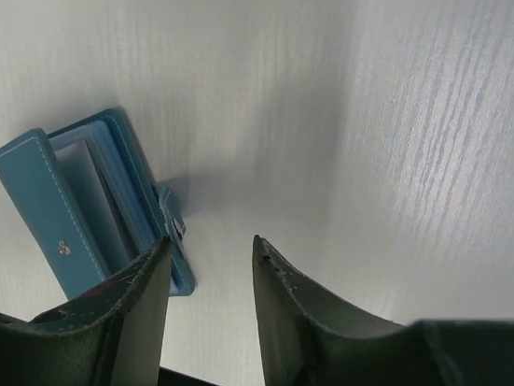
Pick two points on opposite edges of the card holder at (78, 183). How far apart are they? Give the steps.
Real span: about 6.2 cm
Opposite edges: (42, 251), (157, 185)
Span in pixels = sqrt((157 - 42)^2 + (251 - 185)^2) = 133 px
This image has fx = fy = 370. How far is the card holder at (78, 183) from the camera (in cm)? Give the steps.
Distance = focal length * real span / span in pixels = 370 * 6.2 / 133 = 17.2 cm
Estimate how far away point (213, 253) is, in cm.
18.6
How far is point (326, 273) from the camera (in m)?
0.169
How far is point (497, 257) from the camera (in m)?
0.142
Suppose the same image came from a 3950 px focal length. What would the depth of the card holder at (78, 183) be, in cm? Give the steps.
Distance = focal length * real span / span in pixels = 3950 * 6.2 / 133 = 184.1 cm
